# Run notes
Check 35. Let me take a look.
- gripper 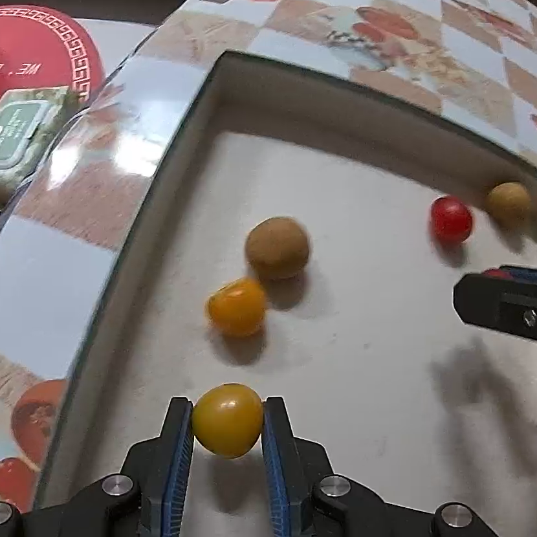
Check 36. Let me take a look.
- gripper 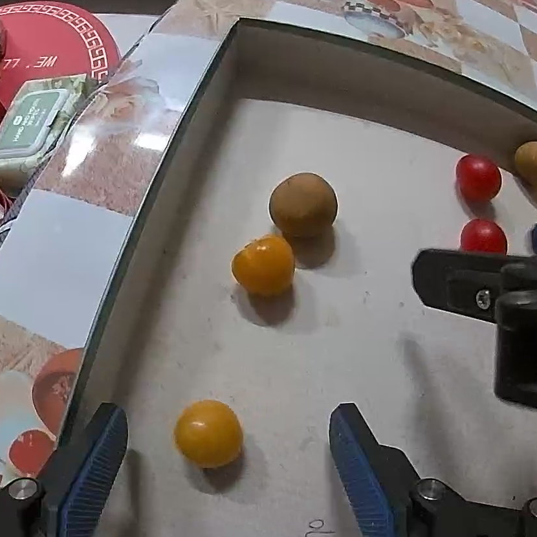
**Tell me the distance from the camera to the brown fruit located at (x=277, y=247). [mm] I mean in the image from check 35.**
About 145 mm

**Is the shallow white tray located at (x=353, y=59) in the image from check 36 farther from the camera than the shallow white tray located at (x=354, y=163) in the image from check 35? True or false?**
False

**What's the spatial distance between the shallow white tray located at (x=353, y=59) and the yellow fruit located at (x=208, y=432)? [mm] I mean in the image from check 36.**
About 178 mm

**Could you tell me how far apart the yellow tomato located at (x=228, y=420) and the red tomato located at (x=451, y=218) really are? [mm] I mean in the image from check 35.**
About 137 mm

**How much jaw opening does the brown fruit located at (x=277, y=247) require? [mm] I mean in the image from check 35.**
About 26 mm

